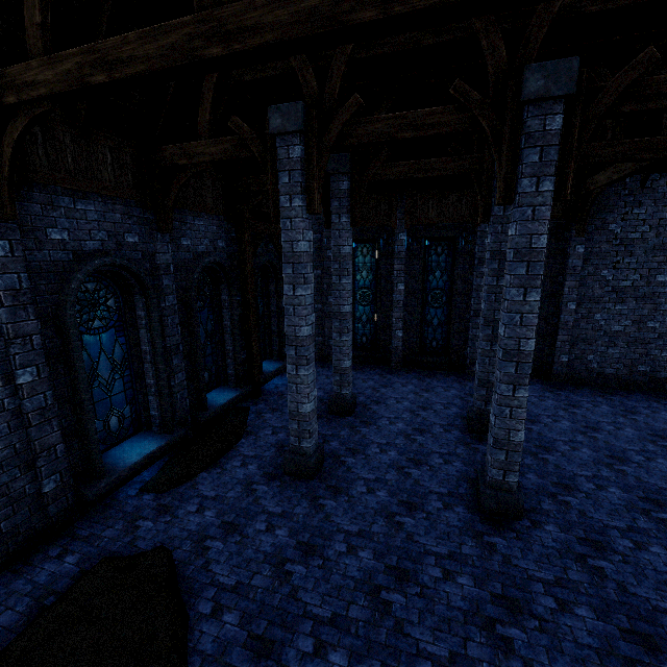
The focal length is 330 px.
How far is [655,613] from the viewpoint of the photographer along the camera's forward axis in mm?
4465

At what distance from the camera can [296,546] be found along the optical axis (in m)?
5.57

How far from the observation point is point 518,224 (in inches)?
203

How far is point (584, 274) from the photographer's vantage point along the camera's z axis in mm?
11555

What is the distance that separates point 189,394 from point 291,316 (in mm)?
4208

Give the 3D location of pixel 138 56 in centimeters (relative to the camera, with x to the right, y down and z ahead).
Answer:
(-206, -291, 351)

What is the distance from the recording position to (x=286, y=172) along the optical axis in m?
6.02

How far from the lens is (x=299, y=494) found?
267 inches

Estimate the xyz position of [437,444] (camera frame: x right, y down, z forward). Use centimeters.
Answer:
(265, 284, 853)

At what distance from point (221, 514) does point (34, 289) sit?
16.4 ft

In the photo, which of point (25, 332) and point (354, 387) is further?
point (354, 387)

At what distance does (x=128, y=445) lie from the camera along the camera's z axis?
7.40m

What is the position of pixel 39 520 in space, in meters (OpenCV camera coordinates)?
(-4.95, 3.15, 5.61)

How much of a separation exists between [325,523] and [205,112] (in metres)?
8.20

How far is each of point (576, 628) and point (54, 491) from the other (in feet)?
26.7

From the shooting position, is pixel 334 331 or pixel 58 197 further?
pixel 334 331

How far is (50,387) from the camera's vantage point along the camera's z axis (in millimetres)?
5598

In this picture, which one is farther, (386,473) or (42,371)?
(386,473)

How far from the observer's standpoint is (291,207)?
6.14m

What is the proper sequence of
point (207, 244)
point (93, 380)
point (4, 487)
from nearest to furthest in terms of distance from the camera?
point (4, 487), point (93, 380), point (207, 244)

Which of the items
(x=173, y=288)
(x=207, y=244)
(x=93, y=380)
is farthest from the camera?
(x=207, y=244)

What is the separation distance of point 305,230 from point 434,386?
839 centimetres

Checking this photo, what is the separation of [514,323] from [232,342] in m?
7.88
